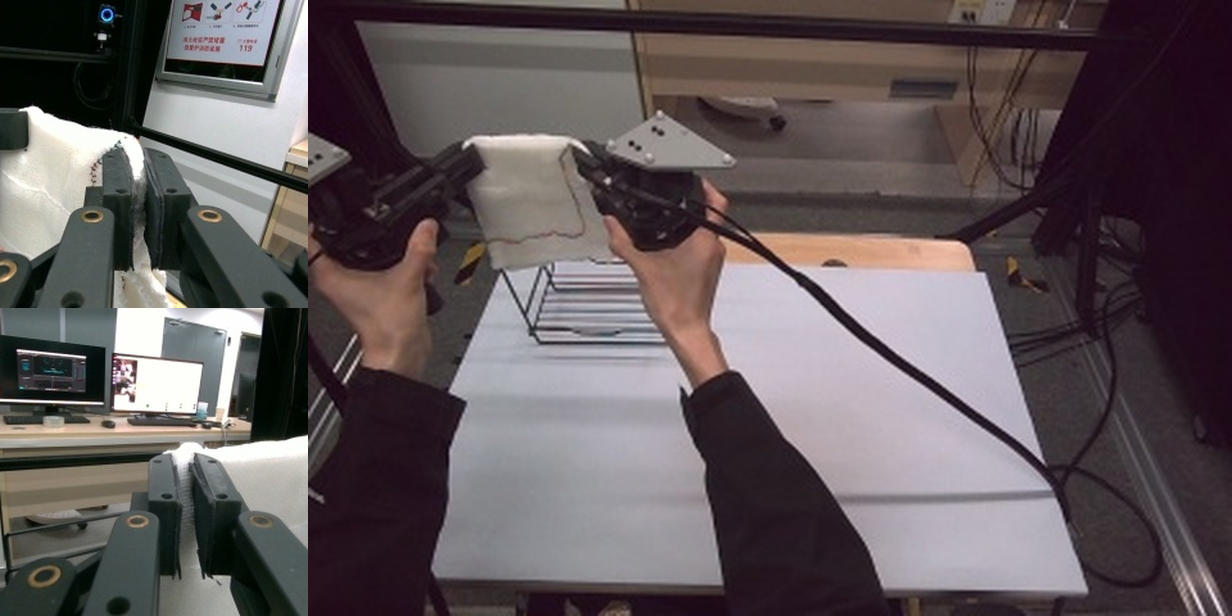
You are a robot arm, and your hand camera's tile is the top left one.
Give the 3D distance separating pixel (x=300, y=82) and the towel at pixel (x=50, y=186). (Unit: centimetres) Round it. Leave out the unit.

124

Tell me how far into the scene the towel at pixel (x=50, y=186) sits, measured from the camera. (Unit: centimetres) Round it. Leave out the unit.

16

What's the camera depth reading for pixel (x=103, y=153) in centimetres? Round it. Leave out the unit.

12

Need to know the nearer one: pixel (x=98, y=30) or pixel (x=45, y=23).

pixel (x=45, y=23)

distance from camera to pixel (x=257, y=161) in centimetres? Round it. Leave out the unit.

134

